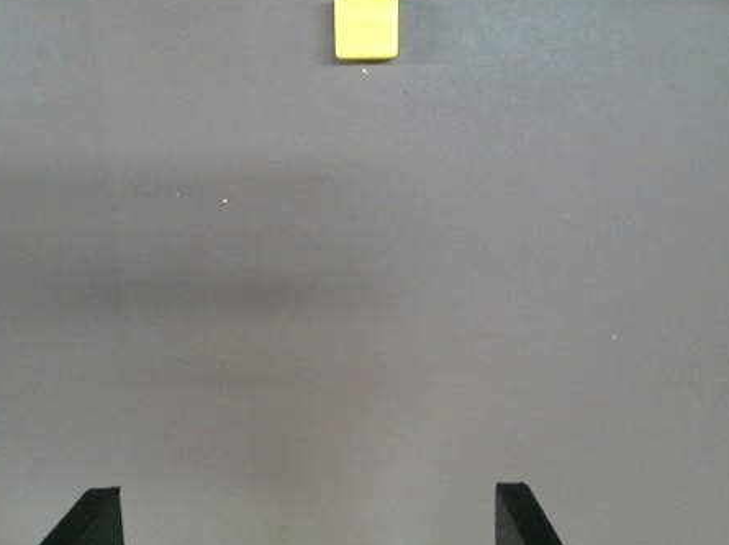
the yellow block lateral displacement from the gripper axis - Right by 2.5cm.
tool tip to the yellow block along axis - 36.1cm.
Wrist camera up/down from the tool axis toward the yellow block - Up.
